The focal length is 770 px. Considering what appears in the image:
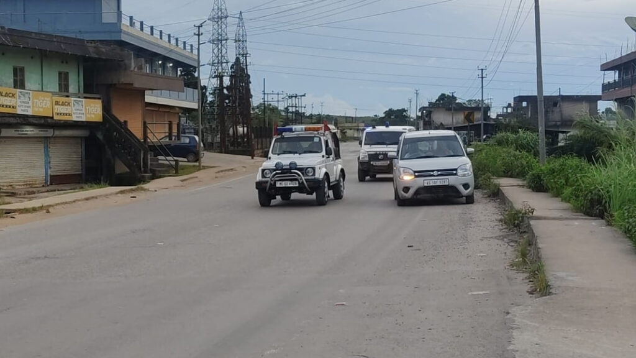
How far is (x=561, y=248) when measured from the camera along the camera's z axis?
10227mm

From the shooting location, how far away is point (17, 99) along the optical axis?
28.6 meters

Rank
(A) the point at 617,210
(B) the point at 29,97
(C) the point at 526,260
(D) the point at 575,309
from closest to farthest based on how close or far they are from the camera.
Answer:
(D) the point at 575,309, (C) the point at 526,260, (A) the point at 617,210, (B) the point at 29,97

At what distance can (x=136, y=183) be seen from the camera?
109ft

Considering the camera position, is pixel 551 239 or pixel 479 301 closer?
pixel 479 301

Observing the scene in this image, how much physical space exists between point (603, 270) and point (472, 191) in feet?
31.5

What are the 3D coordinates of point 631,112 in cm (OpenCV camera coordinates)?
(859, -181, 2095)

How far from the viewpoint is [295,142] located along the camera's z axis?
786 inches

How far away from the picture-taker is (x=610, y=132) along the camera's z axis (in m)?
20.1

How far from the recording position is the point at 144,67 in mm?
50156

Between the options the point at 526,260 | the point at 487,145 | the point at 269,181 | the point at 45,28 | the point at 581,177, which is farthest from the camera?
the point at 45,28

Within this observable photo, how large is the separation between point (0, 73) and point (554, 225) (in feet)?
80.0

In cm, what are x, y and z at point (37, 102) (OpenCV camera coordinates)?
(-1094, -299, 2988)

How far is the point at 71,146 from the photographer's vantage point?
110ft

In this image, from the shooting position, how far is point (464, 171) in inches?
707

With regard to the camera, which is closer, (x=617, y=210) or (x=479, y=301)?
(x=479, y=301)

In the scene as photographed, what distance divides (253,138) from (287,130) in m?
44.9

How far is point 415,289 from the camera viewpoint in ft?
29.2

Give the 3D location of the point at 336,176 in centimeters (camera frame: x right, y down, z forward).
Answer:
(50, -7, 2036)

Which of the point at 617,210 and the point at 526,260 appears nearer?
the point at 526,260

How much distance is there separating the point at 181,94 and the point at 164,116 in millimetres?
4177

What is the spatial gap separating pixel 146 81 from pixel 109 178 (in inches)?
199

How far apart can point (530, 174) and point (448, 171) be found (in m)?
3.27
